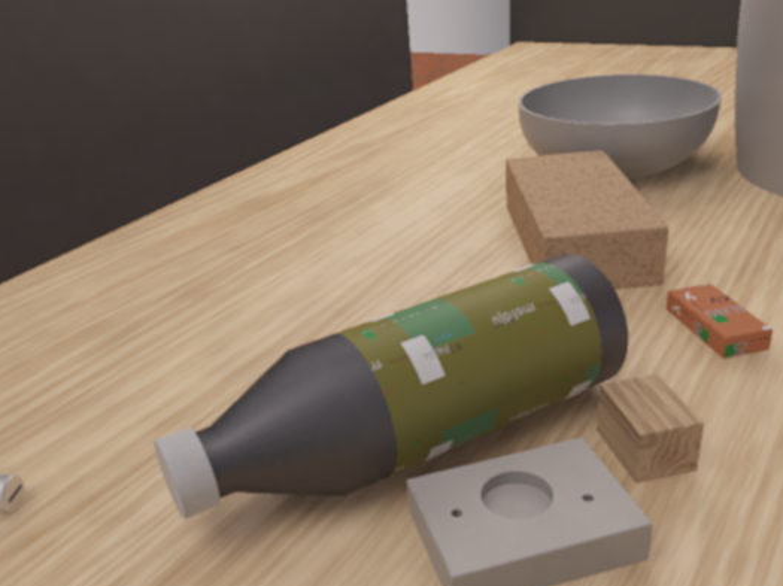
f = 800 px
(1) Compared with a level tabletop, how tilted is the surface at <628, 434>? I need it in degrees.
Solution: 89
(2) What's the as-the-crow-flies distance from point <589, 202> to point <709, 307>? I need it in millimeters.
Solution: 105
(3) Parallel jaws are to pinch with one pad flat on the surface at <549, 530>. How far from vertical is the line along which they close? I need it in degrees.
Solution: 0
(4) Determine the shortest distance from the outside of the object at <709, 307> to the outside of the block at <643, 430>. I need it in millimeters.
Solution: 61
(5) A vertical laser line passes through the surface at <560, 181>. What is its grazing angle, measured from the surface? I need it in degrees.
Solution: 90
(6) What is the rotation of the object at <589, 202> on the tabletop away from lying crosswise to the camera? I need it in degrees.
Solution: 88
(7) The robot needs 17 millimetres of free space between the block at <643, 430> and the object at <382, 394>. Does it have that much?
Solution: no
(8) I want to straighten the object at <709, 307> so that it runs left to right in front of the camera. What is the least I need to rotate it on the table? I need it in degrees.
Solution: 77
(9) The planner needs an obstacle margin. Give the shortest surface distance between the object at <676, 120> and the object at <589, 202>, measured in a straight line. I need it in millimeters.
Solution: 4
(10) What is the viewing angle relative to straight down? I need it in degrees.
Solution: 64
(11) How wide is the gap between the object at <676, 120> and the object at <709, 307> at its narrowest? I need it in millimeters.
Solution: 163
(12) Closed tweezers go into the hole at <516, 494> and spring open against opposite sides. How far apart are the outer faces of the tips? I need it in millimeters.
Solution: 26
